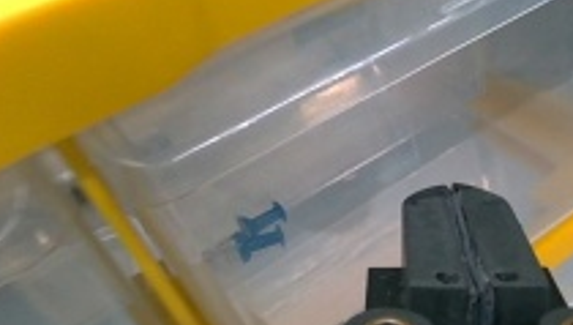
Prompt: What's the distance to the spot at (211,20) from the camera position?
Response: About 0.077 m from the camera.

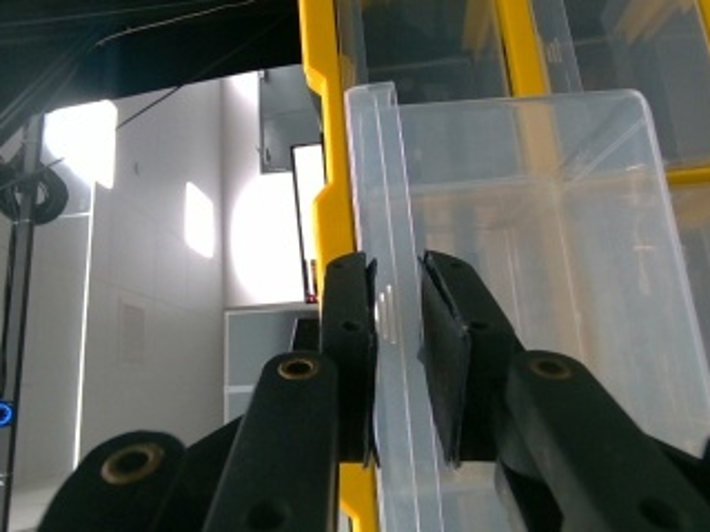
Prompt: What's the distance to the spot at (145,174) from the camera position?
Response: About 3.105 m from the camera.

